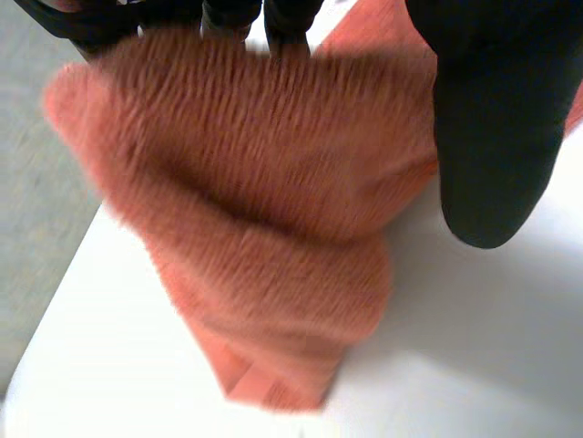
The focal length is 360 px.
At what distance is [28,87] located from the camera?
1.811ft

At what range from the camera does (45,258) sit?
603 mm

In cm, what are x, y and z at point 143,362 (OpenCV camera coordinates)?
(-13.6, 12.9, 32.6)

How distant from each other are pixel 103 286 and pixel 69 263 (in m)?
0.216

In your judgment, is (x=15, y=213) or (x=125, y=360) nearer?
(x=125, y=360)

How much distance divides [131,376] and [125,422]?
0.038 meters

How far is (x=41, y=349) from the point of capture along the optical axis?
548mm

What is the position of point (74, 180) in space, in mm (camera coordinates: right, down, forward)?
(-376, -72, 611)

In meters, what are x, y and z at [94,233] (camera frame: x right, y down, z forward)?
(-0.332, 0.019, 0.595)

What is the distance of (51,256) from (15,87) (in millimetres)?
274

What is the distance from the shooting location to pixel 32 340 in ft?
1.973

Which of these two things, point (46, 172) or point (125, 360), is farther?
point (46, 172)

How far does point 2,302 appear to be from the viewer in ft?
1.892

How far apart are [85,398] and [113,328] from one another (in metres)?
0.073

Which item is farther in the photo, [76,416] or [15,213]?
[15,213]

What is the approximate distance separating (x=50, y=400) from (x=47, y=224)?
0.290 meters

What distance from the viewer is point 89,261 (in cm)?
54.9

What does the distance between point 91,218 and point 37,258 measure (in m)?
0.105

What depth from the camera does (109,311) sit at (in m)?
0.421

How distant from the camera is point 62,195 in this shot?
60.4cm

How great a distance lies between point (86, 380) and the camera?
1.284ft
